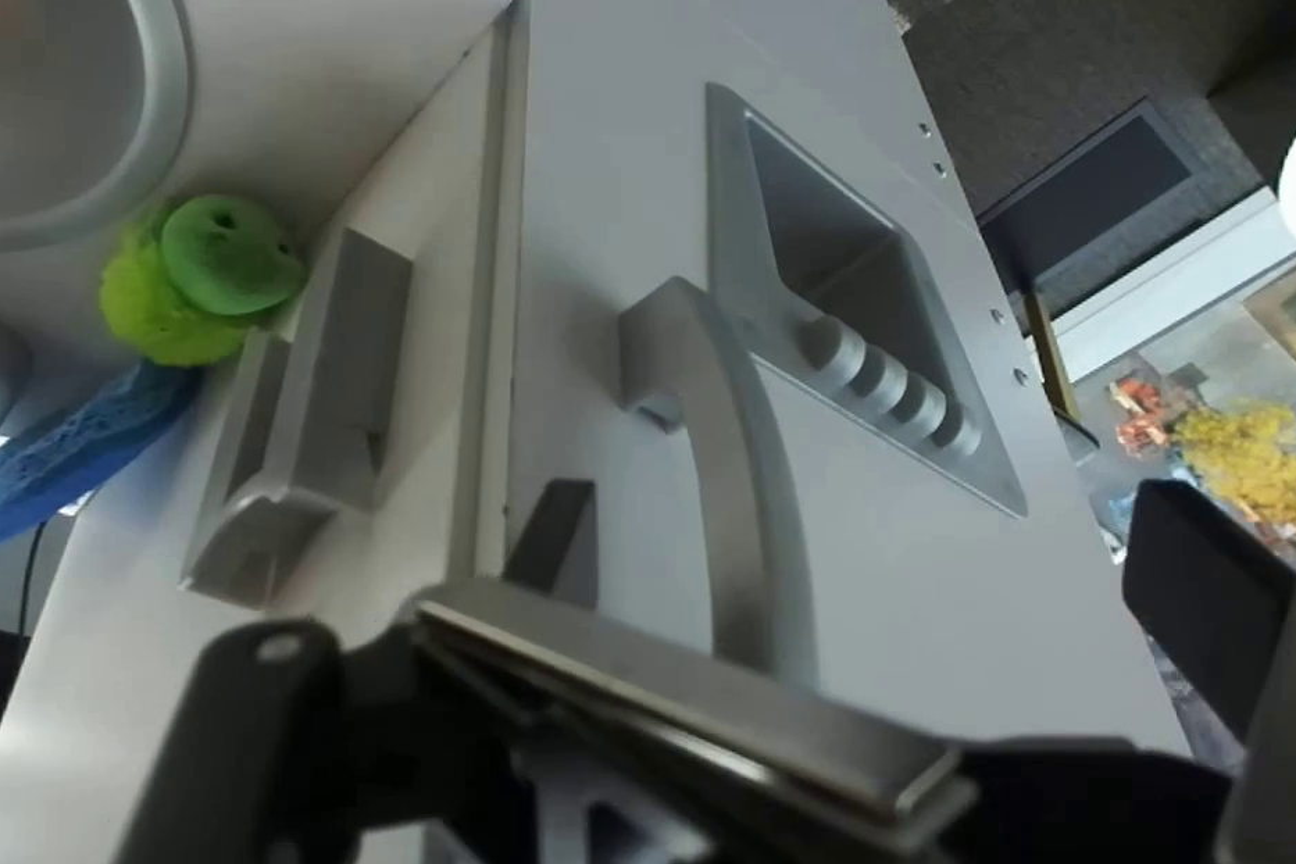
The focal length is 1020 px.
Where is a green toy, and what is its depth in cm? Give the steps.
Position in the image: (207, 278)
Endpoints: (128, 342), (266, 211)
Span in the image = √((266 − 128)² + (342 − 211)²) = 190 px
Physical span ≈ 5.9 cm
Distance = focal length × physical span ÷ span in the image = 1020 × 5.9 ÷ 190 = 31.7 cm
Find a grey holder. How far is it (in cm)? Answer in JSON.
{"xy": [310, 409], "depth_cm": 19.9}
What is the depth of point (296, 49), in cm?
27.2
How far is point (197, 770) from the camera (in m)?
0.093
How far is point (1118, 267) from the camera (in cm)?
198.2
